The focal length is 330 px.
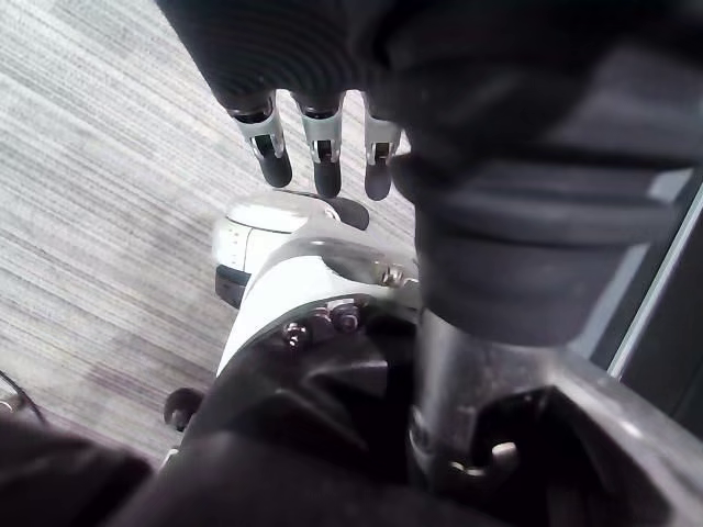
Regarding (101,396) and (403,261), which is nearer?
(403,261)

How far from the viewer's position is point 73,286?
1.812 feet

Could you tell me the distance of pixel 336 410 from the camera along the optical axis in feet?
0.341

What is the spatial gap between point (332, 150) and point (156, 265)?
0.520 metres

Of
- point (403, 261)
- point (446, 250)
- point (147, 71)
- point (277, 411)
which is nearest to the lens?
point (446, 250)

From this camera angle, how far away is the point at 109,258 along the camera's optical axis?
0.558 meters

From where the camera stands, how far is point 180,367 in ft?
1.958

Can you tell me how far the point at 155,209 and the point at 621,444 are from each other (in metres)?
0.653

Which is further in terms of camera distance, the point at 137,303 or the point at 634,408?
the point at 137,303

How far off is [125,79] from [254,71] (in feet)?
2.068

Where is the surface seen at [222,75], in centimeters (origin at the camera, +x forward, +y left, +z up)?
(9.1, 3.8, 5.4)

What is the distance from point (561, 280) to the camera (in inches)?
2.51

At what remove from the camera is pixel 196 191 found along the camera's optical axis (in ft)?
1.876

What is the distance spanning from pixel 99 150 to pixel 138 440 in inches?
19.83

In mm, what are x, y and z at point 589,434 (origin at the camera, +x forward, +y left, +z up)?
(73, -50, -35)

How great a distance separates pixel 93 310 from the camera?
22.11 inches

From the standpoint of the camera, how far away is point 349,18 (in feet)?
0.205

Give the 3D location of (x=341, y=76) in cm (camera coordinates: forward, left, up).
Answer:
(7.9, 0.5, 4.7)

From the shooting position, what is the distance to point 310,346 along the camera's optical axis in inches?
4.69

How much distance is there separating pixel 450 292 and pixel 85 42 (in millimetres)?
742

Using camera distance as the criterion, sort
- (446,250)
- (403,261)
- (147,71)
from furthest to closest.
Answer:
(147,71) → (403,261) → (446,250)

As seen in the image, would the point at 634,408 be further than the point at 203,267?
No

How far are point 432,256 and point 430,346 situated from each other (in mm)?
24
